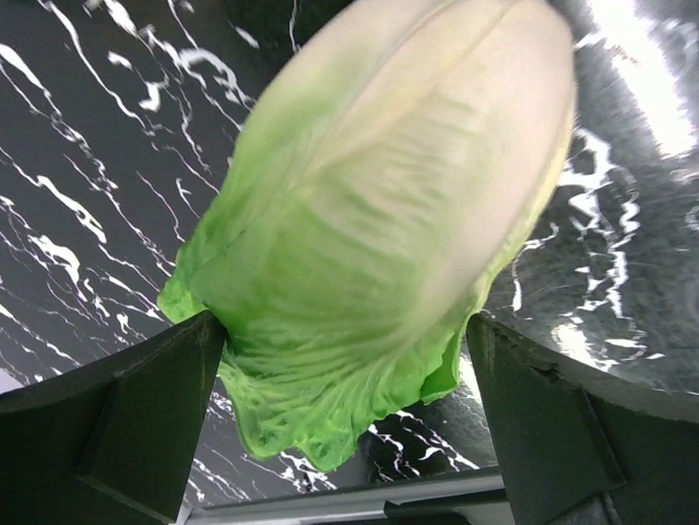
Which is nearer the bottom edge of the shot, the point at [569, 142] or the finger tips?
the finger tips
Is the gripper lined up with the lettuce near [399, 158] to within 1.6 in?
nope
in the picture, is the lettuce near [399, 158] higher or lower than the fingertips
higher
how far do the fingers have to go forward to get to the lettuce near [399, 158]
14 mm
